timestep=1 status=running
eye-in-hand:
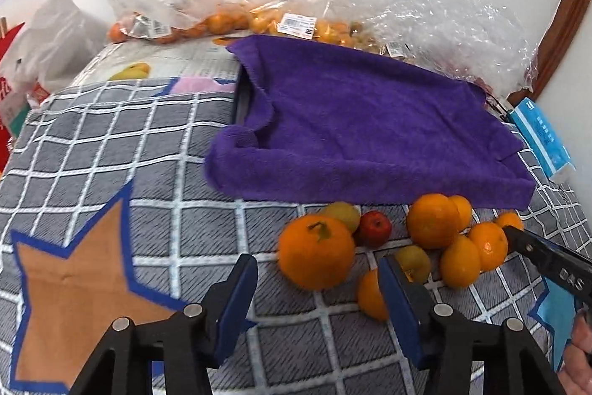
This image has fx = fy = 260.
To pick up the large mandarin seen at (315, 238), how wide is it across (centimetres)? 4.2 cm
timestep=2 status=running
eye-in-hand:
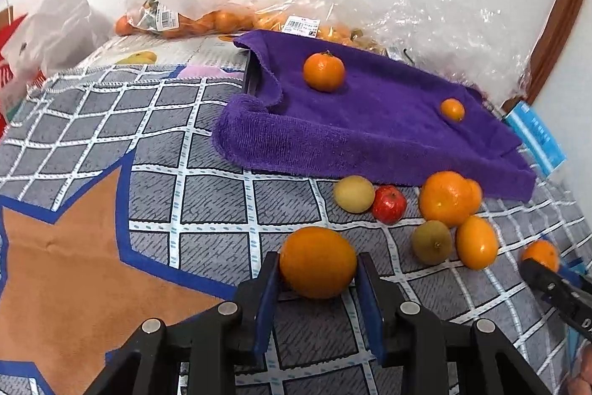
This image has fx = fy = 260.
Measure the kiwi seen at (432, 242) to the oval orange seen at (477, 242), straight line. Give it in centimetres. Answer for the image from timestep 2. 4.0 cm
